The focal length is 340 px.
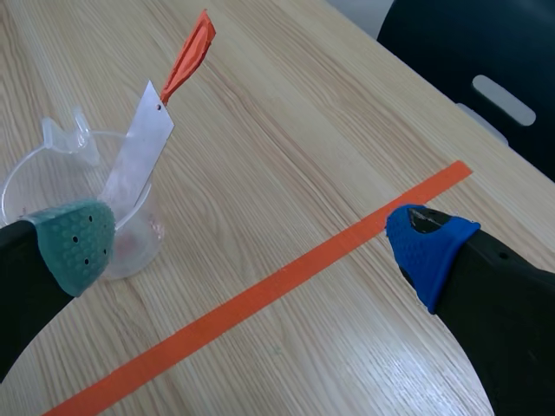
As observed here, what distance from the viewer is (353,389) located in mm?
246

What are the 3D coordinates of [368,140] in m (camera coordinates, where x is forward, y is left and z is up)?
(0.372, -0.093, 0.072)

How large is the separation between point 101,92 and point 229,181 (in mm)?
201

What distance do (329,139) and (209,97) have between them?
0.149m

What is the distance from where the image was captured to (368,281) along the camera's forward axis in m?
0.289

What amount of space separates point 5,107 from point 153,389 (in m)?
0.349

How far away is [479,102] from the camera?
0.533 m

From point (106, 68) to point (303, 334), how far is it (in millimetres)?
386

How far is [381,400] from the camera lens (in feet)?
0.796

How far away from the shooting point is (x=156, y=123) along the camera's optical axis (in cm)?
21.2

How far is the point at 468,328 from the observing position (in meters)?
0.082

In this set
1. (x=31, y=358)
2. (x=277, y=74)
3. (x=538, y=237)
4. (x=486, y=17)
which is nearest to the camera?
(x=31, y=358)

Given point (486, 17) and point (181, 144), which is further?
point (486, 17)

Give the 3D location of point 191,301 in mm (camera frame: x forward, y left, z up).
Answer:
(274, 74, -77)

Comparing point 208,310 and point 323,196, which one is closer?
point 208,310

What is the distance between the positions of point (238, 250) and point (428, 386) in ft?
0.600

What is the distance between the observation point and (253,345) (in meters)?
0.258

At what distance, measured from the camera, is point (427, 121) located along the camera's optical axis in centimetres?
39.2

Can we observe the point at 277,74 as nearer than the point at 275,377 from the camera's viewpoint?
No

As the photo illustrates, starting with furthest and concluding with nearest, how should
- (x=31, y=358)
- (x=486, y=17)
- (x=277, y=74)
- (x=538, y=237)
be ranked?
(x=486, y=17), (x=277, y=74), (x=538, y=237), (x=31, y=358)

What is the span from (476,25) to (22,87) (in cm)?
59.9

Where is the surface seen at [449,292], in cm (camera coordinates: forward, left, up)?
(8.9, -4.4, -2.3)

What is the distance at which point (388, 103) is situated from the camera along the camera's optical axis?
0.404 m
